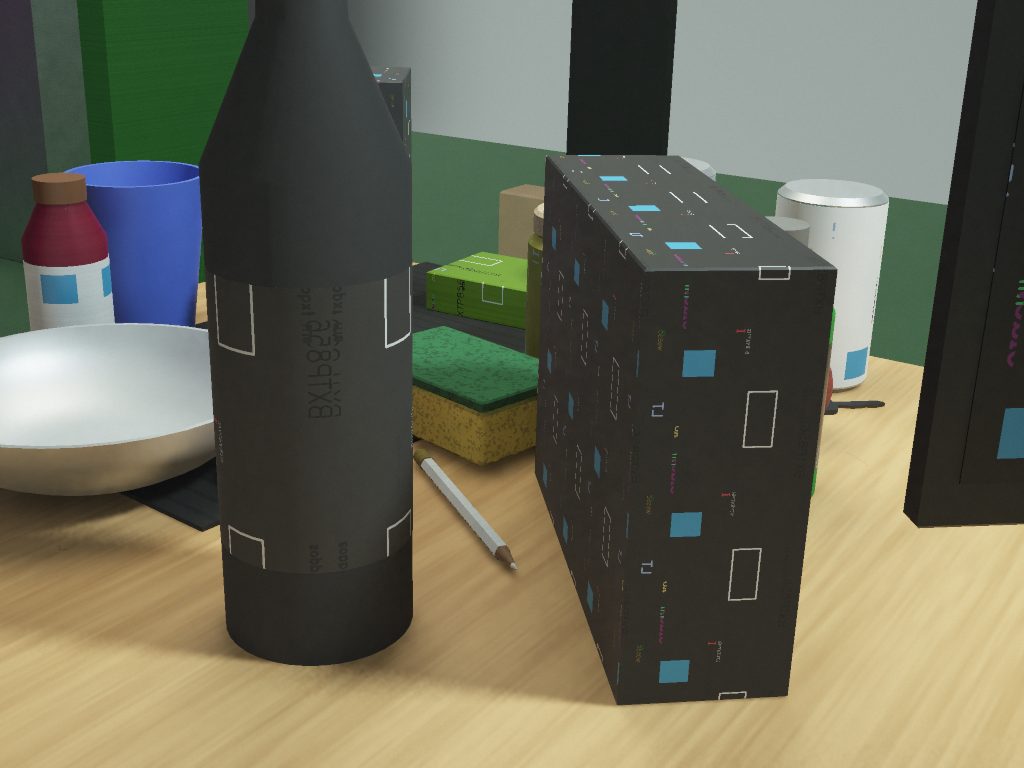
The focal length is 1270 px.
In the depth comparison of the bottle at pixel (65,256) and the pencil at pixel (464,508), the closer one is the pencil.
Comparing pixel (551,356) and the bowl at pixel (103,406), the smaller distance from the camera belongs to pixel (551,356).
The cup at pixel (149,237) is at a depth of 80.1 cm.
Between pixel (816,265) and pixel (16,251), the one lying at greater depth is pixel (16,251).
